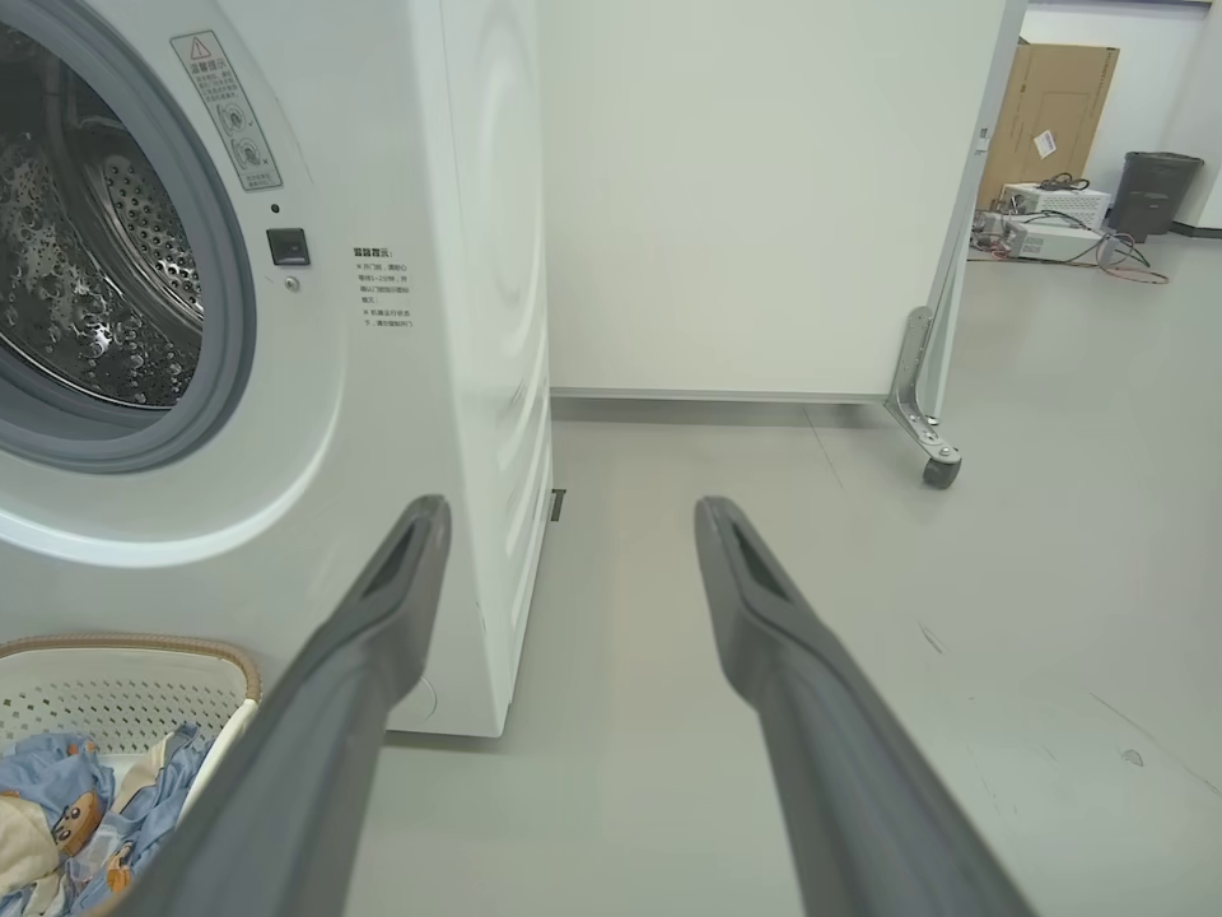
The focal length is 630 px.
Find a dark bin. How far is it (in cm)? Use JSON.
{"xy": [1153, 191], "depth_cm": 225.2}
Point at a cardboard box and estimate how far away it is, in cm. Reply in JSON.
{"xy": [1045, 116], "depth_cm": 244.2}
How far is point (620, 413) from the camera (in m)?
1.19
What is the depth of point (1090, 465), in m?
0.97
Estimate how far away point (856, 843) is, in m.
0.06
